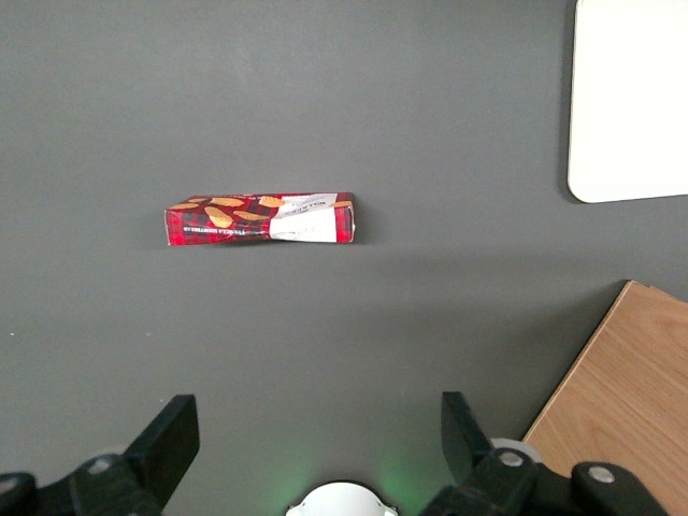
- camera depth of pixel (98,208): 56.3 centimeters.
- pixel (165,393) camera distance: 64.2 centimeters.
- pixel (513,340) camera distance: 61.2 centimeters.
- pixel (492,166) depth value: 54.4 centimeters.
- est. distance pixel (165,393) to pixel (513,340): 53.5 centimeters.
